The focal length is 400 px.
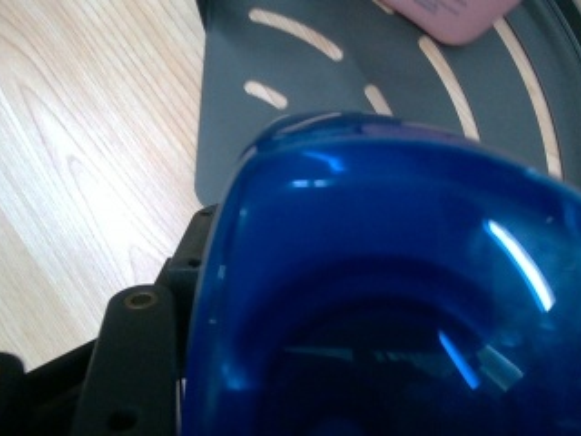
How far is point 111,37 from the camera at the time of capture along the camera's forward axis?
21.0 centimetres

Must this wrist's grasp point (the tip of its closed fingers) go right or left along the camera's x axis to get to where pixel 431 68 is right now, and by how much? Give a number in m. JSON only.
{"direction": "right", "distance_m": 0.075}

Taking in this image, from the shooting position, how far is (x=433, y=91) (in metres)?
0.219

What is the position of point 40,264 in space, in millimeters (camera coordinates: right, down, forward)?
(-134, 25, 202)

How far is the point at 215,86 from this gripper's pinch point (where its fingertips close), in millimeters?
132

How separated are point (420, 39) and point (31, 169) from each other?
0.223 meters

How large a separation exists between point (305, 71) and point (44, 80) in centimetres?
14.4

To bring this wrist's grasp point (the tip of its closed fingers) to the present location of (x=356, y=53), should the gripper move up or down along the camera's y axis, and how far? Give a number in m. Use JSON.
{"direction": "up", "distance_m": 0.096}

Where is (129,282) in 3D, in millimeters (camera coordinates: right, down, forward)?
(-86, 34, 204)

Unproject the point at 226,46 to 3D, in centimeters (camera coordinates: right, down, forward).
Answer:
(-3.5, -9.3, 21.2)

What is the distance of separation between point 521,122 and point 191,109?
0.587 feet

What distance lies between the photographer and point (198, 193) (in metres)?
0.208

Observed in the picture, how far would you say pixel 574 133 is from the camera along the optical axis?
22.2 cm

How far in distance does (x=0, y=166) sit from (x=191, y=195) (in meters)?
0.106

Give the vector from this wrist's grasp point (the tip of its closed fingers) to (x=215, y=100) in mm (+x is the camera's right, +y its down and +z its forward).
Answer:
(-42, -70, 98)

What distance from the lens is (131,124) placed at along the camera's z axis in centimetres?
20.8

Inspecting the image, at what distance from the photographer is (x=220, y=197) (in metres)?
0.206

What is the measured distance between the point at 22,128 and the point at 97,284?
0.095 metres

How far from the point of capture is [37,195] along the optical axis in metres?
0.204

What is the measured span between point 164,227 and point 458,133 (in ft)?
0.545

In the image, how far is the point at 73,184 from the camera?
0.205m

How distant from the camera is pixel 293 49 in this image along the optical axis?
0.215 metres
